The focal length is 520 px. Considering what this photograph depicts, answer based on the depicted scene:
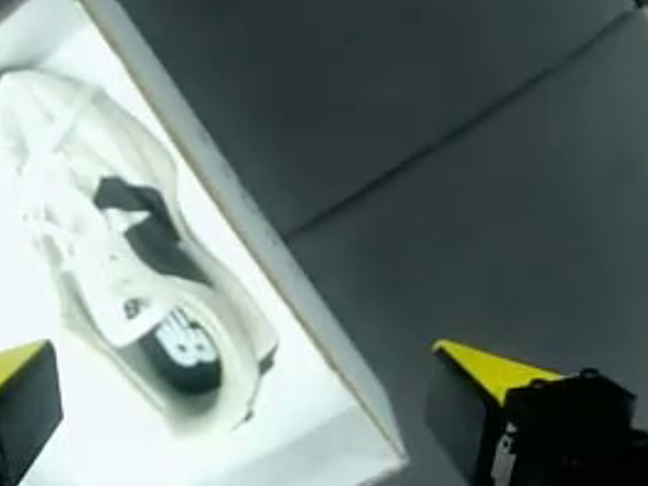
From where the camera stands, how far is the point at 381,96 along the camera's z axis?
0.367 metres

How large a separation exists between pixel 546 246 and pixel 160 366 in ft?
1.009

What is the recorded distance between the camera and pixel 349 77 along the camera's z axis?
14.30 inches

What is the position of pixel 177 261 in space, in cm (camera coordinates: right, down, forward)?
(-9.0, 1.3, 31.5)

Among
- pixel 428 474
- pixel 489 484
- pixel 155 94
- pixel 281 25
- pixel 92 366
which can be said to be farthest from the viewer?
pixel 428 474

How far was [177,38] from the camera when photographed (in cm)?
34.9

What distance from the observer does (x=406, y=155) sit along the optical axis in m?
0.377

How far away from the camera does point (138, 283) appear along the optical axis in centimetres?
29.0

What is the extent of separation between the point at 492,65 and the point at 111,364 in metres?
0.343

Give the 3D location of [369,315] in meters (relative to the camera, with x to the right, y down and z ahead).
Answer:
(0.036, 0.056, 0.399)

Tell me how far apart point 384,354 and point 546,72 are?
0.256 meters

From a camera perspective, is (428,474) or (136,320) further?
(428,474)

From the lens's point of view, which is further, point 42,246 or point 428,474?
point 428,474

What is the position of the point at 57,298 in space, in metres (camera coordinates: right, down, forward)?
(-0.161, 0.039, 0.288)

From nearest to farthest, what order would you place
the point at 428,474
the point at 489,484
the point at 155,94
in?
the point at 489,484, the point at 155,94, the point at 428,474

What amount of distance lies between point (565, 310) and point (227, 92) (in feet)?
1.086

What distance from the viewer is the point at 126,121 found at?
1.107 ft

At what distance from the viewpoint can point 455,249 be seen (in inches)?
15.47

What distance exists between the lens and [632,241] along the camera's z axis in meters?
0.405

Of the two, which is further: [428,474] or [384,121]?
[428,474]

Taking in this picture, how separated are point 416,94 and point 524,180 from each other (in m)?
0.110

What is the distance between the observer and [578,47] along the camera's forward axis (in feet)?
1.212

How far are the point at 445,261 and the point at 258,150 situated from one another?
16.5 cm
